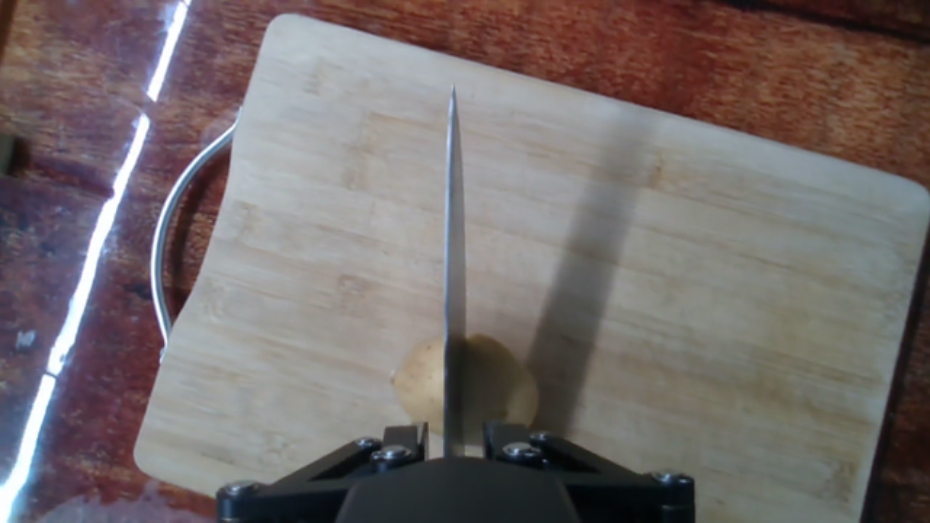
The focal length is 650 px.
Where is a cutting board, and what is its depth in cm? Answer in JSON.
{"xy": [695, 253], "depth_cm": 31.4}
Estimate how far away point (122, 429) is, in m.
0.33
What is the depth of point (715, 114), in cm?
33.8
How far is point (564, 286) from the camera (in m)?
0.31
